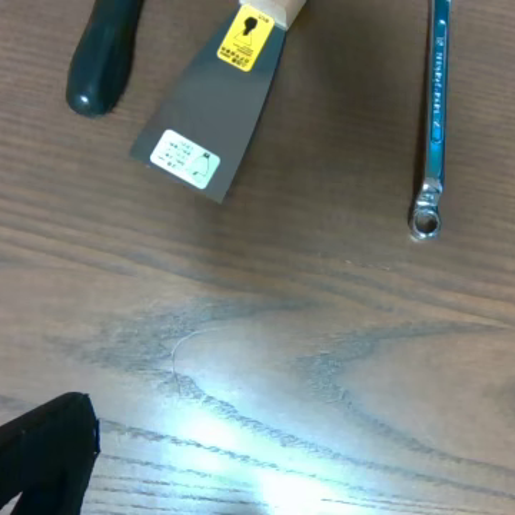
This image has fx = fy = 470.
For the TCP to aim directly at the wrench seen at 437,116, the required in-plane correction is 5.7 cm to the right and 3.3 cm up.
In the gripper's forward direction, the gap from the tips to the wrench seen at 437,116 measures 17.3 cm.
